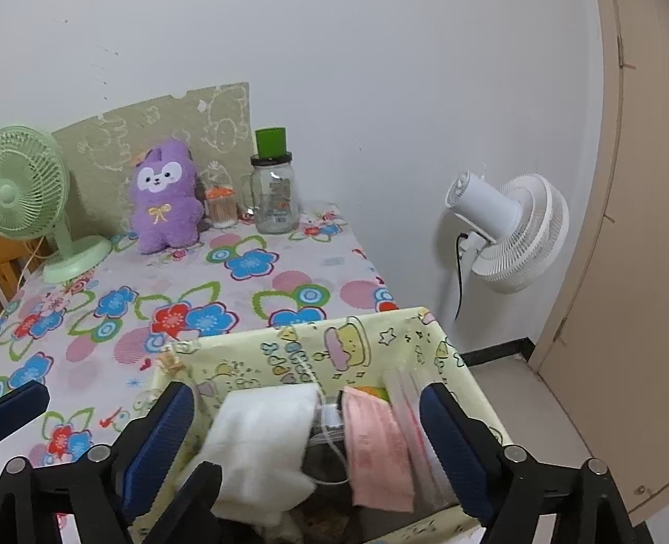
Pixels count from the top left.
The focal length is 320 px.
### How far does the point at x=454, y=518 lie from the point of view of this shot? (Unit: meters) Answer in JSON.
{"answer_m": 0.106}

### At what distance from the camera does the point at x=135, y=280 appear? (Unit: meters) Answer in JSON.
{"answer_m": 0.453}

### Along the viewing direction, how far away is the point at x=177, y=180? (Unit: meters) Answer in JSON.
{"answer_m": 0.528}

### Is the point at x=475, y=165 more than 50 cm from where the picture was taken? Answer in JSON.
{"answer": true}

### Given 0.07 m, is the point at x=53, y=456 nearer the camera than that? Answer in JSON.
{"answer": false}

